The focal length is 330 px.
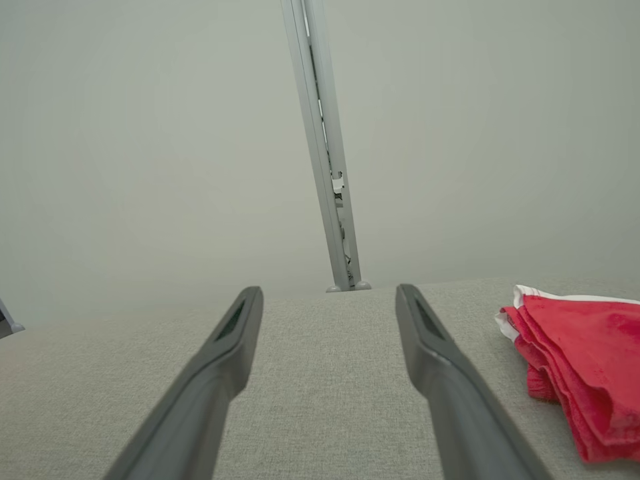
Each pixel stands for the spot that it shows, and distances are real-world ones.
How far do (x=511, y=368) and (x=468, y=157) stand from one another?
1.595 feet

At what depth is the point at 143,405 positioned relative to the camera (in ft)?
0.969

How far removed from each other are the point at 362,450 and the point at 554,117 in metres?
0.669

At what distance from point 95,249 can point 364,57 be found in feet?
2.448

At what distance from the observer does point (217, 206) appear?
29.11 inches

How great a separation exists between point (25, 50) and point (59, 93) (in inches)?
4.00

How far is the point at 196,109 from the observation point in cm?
68.2

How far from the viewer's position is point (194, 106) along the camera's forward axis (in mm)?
681

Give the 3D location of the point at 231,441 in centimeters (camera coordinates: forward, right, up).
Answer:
(24.0, -6.9, -15.5)

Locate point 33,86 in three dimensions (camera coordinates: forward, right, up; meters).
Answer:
(0.695, -0.600, 0.321)

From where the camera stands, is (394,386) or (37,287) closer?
(394,386)

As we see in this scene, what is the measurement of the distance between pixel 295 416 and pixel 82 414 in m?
0.215

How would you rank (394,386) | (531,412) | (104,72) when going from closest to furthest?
(531,412), (394,386), (104,72)

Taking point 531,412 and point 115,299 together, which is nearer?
point 531,412

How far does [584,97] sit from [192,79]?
0.729 meters

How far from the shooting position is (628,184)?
24.23 inches

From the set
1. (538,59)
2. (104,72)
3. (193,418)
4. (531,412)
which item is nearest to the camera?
(193,418)

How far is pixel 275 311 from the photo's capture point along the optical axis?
0.446 meters

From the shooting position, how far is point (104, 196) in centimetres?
75.8

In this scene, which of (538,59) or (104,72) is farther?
(104,72)

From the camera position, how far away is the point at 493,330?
31.9 cm

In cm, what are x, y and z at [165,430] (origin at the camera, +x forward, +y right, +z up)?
(5.7, -2.8, -3.5)

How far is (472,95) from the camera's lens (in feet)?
2.014
